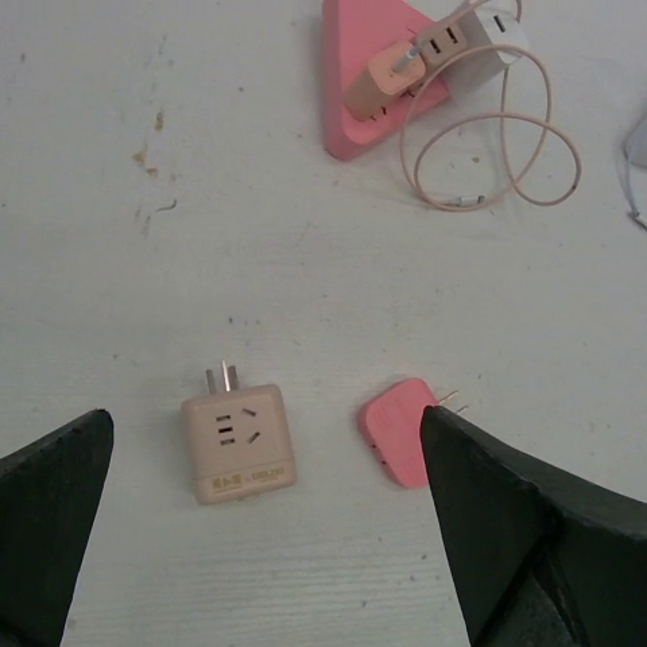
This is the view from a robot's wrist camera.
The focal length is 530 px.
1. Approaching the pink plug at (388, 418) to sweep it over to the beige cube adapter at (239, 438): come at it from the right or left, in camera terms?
right
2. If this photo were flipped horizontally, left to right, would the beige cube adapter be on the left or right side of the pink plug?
right
